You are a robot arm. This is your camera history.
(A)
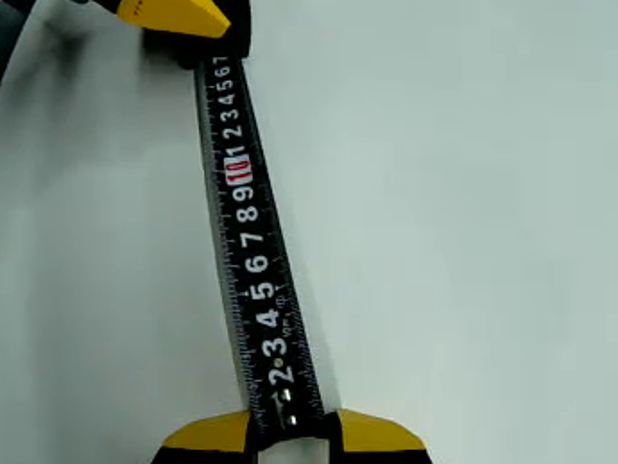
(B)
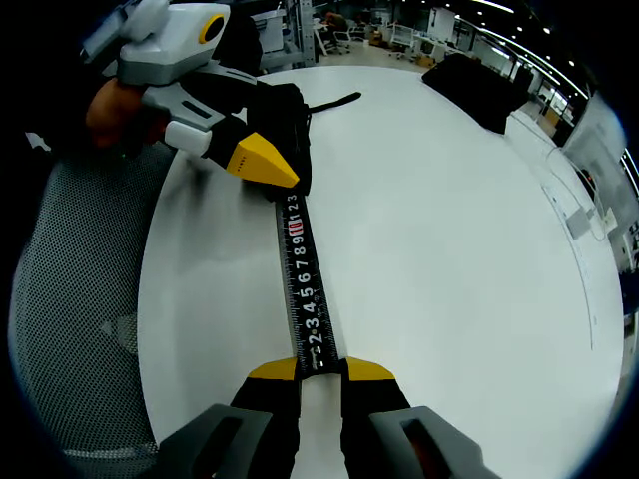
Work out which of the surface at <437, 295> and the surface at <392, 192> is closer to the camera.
the surface at <437, 295>
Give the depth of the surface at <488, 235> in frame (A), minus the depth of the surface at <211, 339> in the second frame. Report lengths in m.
0.02 m
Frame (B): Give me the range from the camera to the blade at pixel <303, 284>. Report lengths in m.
about 0.12 m
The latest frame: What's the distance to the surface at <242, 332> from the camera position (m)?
about 0.14 m
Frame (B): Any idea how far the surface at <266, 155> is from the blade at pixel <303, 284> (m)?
about 0.09 m
